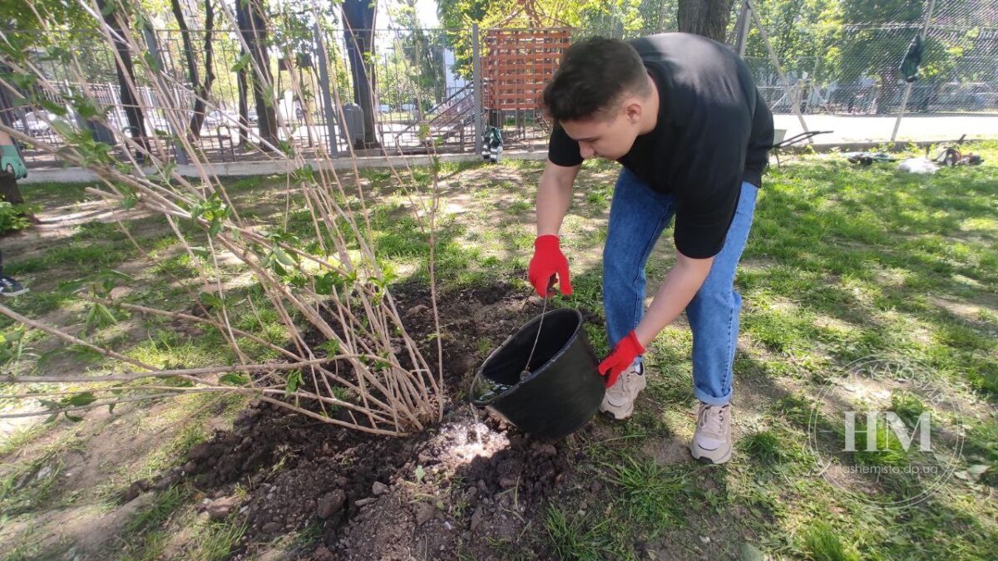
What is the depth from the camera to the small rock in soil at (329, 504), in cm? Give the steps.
Edges: (316, 514), (344, 492)
Actual size across the line of sight: about 11.8 cm
Size in pixels = sqrt((344 - 316)^2 + (514 - 492)^2) = 36 px
Focal length: about 470 px
Distance from the camera = focal length * actual size / size in pixels = 470 * 11.8 / 36 = 154.1 cm
